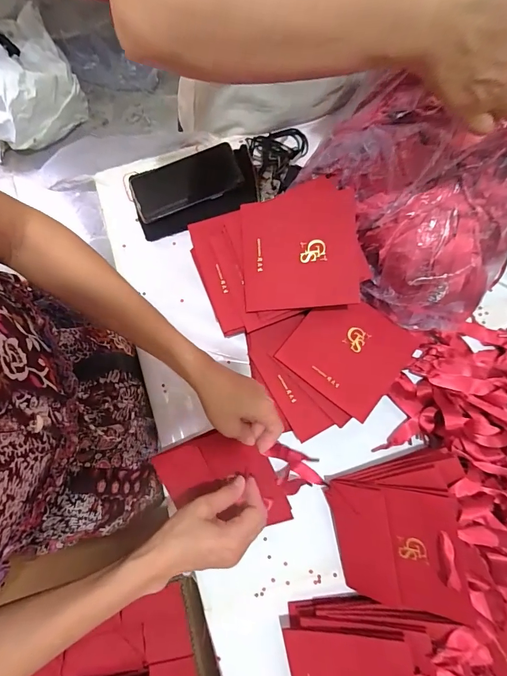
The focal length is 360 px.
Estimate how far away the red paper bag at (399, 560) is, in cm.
43.3
